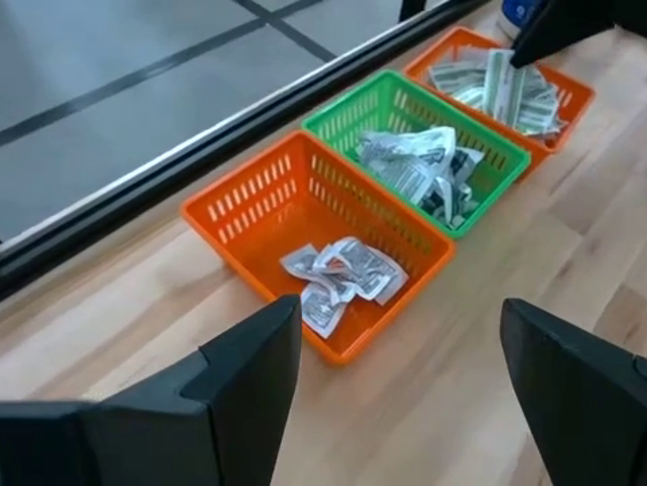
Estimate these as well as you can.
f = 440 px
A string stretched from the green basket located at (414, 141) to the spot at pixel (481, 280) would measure 5.0in.
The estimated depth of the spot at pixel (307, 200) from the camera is 14.6in.
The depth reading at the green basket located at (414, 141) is 14.3in.
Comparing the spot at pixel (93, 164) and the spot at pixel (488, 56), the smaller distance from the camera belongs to the spot at pixel (488, 56).
